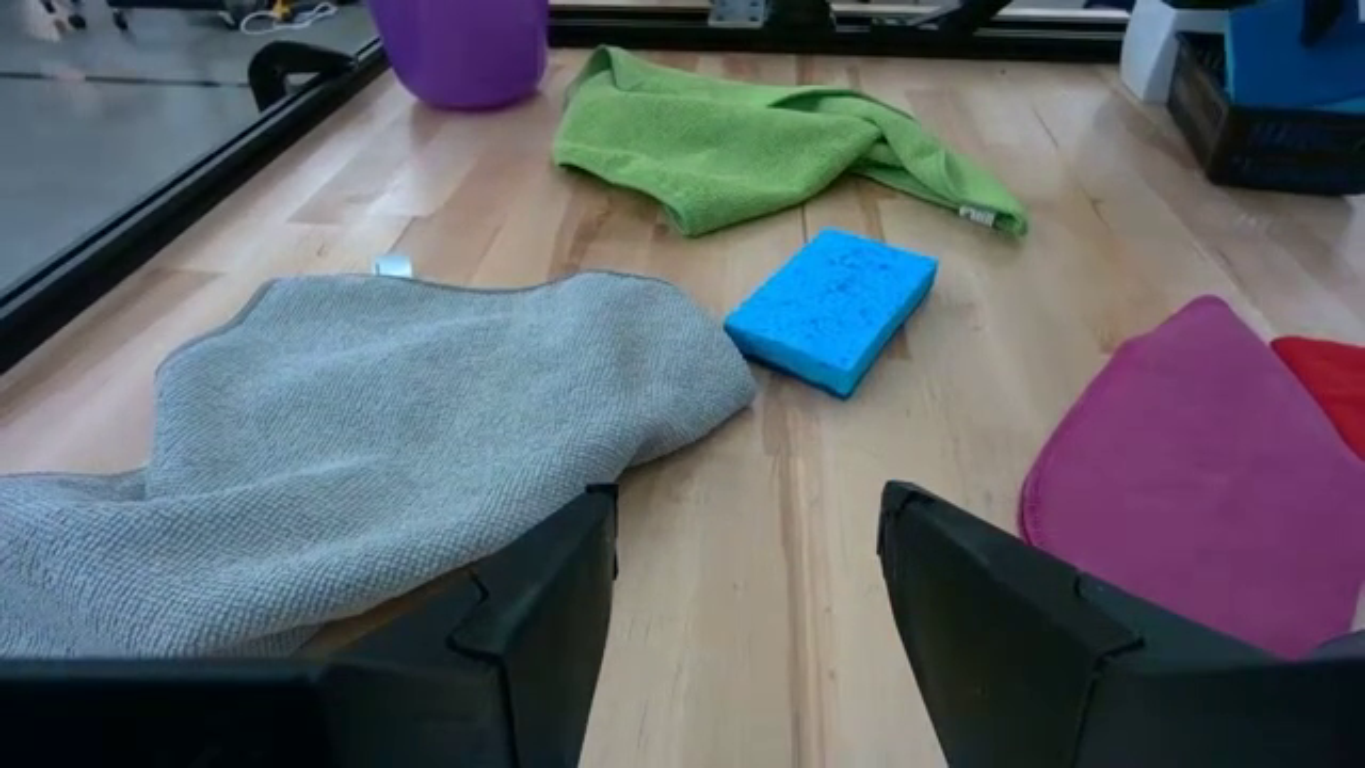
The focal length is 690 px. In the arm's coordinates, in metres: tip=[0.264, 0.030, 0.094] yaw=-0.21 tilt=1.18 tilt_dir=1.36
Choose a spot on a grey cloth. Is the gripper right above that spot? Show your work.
Grey cloth: pixel (323, 451)
Where the gripper would land: below the picture
Error right in the picture ≈ -0.144 m
Error up in the picture ≈ 0.102 m
Picture right, in the arm's axes = (cos(yaw), sin(yaw)) = (cos(-0.21), sin(-0.21)) = (0.978, -0.208)
Picture up, in the arm's axes = (-sin(yaw), cos(yaw)) = (0.208, 0.978)
Move = error right · picture right + error up · picture up = -0.144 · (0.978, -0.208) + 0.102 · (0.208, 0.978) = (-0.120, 0.130) m
Target = tip + move = (0.264, 0.030) + (-0.120, 0.130) = (0.144, 0.160) m
Distance to move = √((-0.120)² + 0.130²) = 0.177 m
Lined up (within 0.02 m)? 0.177 ≥ 0.02, so no
